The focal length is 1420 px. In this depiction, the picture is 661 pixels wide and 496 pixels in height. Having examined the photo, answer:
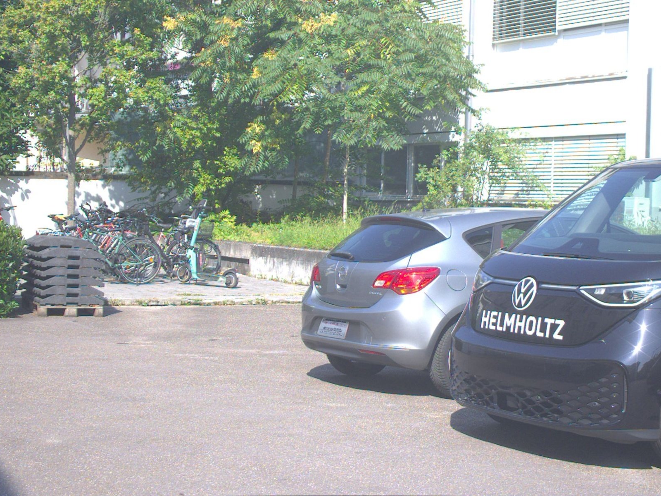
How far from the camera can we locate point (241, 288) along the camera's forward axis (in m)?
21.4

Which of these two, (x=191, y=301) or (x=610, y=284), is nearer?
(x=610, y=284)

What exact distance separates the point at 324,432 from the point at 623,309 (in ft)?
7.22

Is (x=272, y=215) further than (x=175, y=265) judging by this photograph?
Yes

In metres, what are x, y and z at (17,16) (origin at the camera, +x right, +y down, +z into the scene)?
(-5.44, -3.99, 24.60)

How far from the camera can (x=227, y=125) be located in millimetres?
26451

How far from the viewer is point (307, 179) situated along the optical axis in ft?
98.1

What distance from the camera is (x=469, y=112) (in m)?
28.7

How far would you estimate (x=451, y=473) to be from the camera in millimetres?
8003

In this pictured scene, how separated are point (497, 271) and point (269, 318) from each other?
9.05m

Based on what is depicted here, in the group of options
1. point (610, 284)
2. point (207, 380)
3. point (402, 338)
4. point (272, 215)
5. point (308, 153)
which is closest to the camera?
point (610, 284)

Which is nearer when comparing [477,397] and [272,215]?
[477,397]

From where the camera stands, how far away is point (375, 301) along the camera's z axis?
1103 centimetres

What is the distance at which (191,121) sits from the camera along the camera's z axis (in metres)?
27.0

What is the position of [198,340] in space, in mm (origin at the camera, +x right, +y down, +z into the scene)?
(-1433, 995, 15363)

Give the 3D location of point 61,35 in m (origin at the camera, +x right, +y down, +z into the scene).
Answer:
(-4.66, -3.66, 24.53)

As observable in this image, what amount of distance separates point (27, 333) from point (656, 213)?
28.0 ft

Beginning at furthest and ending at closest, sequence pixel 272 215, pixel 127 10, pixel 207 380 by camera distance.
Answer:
pixel 272 215, pixel 127 10, pixel 207 380

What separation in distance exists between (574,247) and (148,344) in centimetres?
690

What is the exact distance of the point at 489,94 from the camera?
28.1 meters

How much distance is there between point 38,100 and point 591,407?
18.6 meters

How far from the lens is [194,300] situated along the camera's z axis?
19.7 meters

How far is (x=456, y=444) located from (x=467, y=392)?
336 mm
